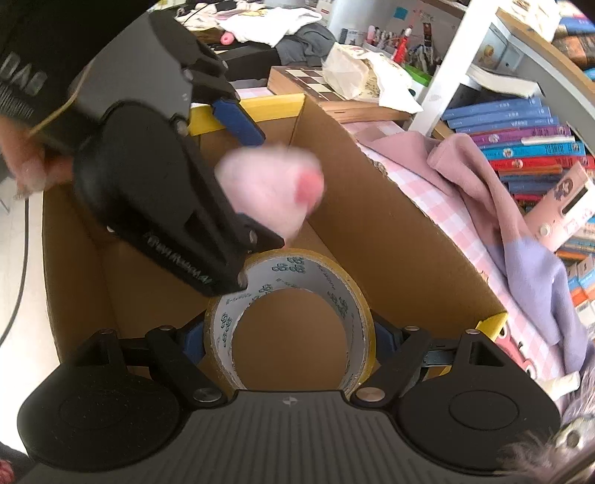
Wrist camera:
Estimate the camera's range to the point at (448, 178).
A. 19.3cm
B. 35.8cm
B
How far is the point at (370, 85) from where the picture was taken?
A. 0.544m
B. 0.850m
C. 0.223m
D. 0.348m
D
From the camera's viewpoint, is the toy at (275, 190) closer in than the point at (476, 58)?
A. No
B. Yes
B
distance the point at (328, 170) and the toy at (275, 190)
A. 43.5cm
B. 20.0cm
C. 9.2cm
C
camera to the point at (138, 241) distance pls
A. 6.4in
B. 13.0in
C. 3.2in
C
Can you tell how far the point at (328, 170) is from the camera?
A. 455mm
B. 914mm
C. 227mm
C
